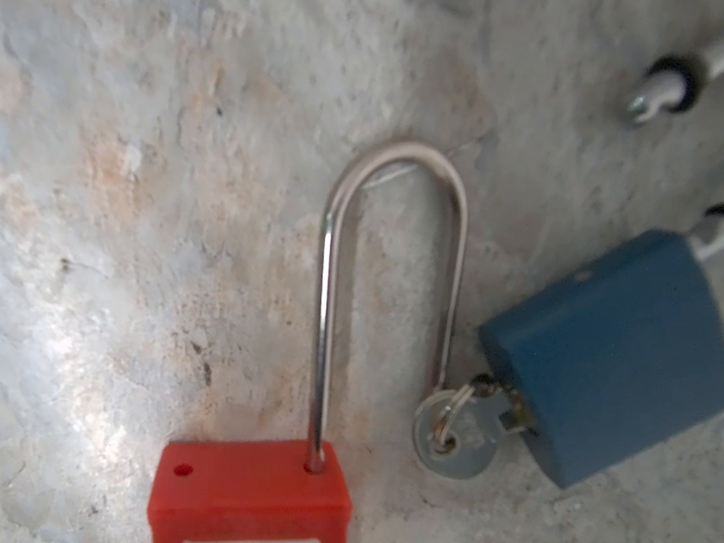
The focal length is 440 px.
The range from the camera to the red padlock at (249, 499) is 3.0 inches.
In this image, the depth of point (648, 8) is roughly 3.7 inches.
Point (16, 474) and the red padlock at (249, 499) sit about 2.2 inches from each other.
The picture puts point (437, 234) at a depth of 3.7 inches.
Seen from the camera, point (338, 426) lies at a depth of 3.9 inches.
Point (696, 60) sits 3.6 inches from the camera.
